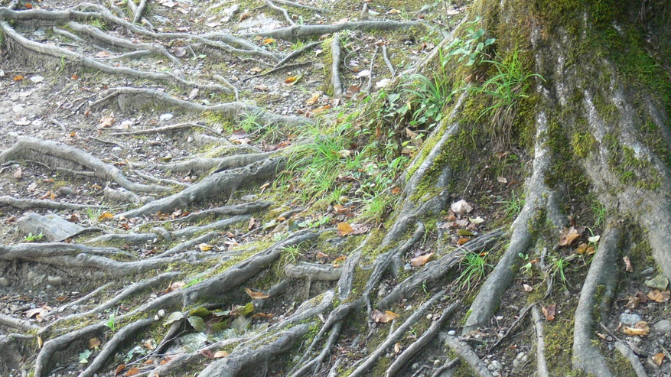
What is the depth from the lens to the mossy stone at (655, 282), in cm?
534.9
